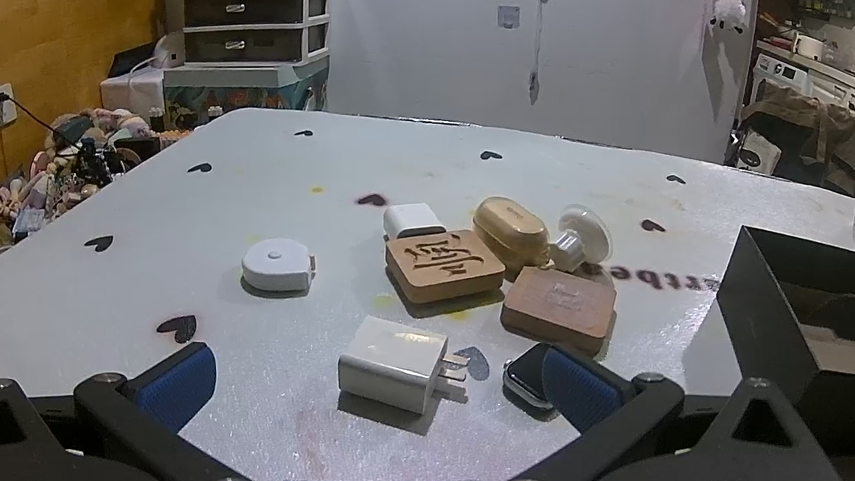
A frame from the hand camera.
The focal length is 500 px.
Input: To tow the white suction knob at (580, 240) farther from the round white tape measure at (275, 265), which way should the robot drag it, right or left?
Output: right
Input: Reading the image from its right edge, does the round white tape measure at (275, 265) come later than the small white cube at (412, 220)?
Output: yes
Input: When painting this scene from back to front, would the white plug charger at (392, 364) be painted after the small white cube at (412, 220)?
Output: yes
